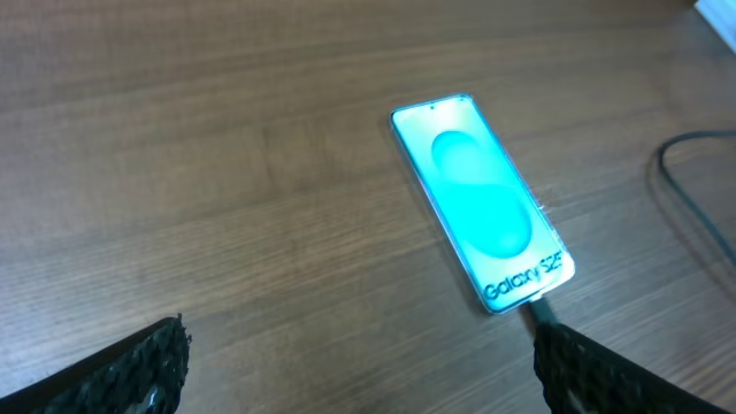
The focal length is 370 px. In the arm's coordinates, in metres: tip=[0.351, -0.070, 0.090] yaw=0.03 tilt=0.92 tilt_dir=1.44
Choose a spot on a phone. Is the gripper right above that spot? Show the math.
Phone: pixel (510, 247)
Going straight down, the gripper lands at: (323, 362)
Offset right in the picture ~ 0.110 m
Offset up in the picture ~ 0.067 m
Picture right, in the arm's axes = (cos(yaw), sin(yaw)) = (cos(0.03), sin(0.03)) = (1.000, 0.030)
Picture up, in the arm's axes = (-sin(yaw), cos(yaw)) = (-0.030, 1.000)
Move = offset right * picture right + offset up * picture up = 0.110 * (1.000, 0.030) + 0.067 * (-0.030, 1.000) = (0.108, 0.070) m
Target = tip + move = (0.351, -0.070) + (0.108, 0.070) = (0.459, 0.000) m
Length of the move = sqrt(0.108**2 + 0.070**2) = 0.129 m
Lined up (within 0.02 m)? 0.129 >= 0.02, so no
